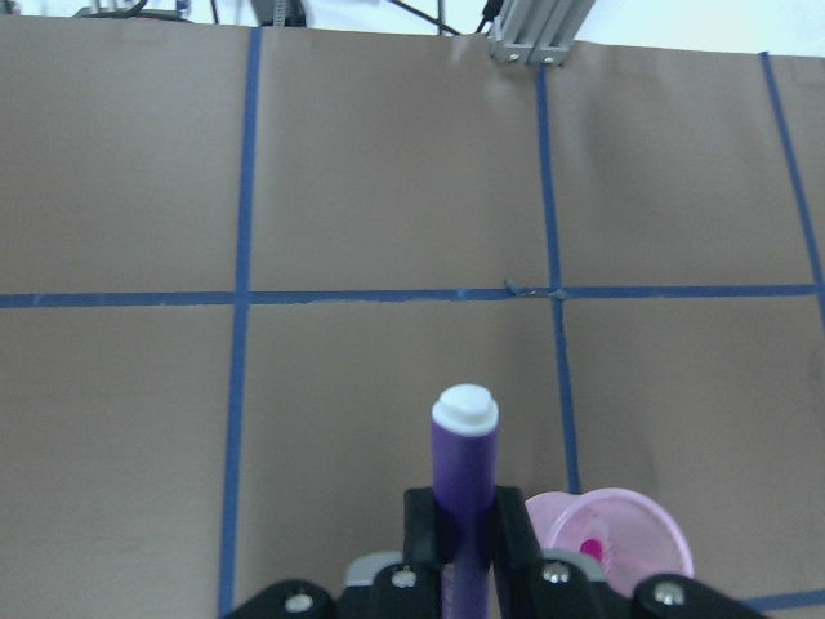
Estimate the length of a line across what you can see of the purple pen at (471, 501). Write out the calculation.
Real size ≈ 1.4 cm
Opposite edges: (436, 501), (493, 501)
Size in pixels = 493 − 436 = 57 px
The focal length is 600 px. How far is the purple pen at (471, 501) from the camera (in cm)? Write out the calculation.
Distance = focal length × real size ÷ size in pixels = 600 × 1.4 ÷ 57 = 14.7 cm
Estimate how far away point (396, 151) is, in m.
0.481
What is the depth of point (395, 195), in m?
0.473
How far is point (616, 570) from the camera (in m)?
0.383
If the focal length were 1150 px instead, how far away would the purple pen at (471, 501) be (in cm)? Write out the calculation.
Distance = focal length × real size ÷ size in pixels = 1150 × 1.4 ÷ 57 = 28.2 cm
